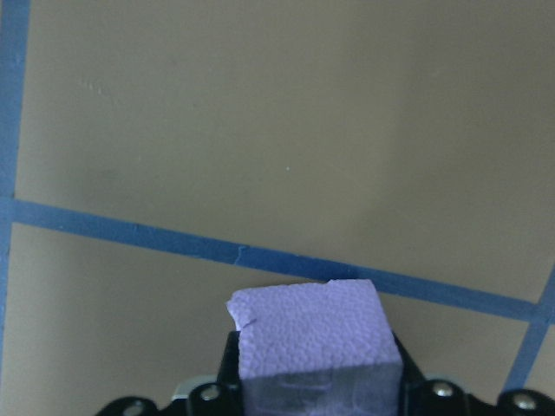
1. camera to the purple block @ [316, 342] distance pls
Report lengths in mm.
136
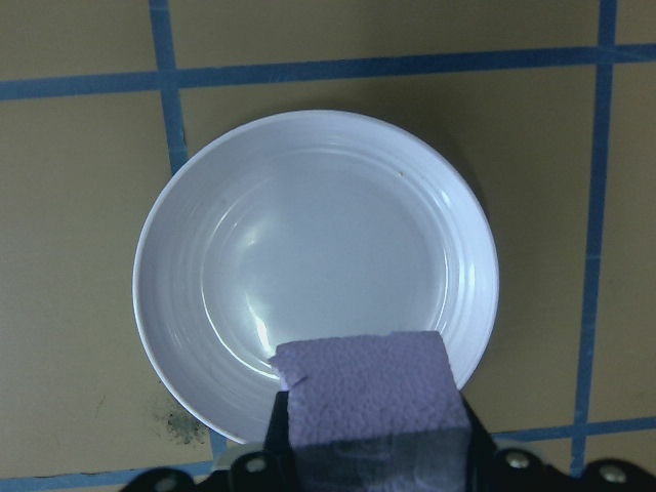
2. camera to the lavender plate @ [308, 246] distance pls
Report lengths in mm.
275
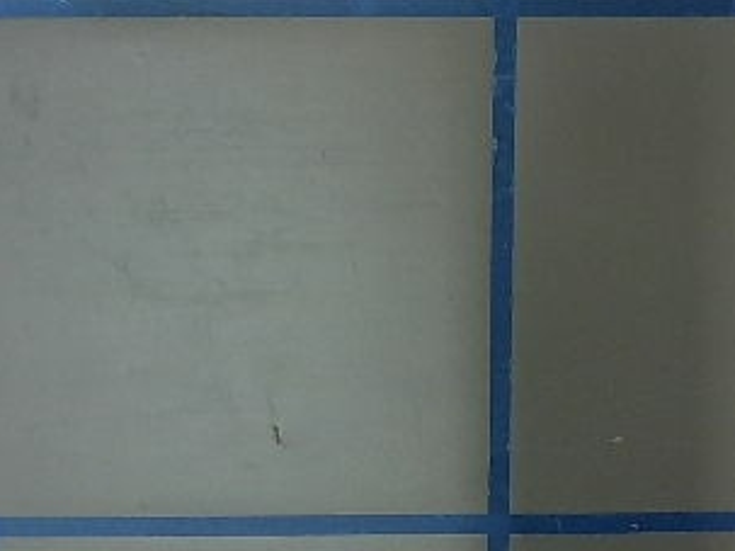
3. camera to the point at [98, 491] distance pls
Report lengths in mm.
540
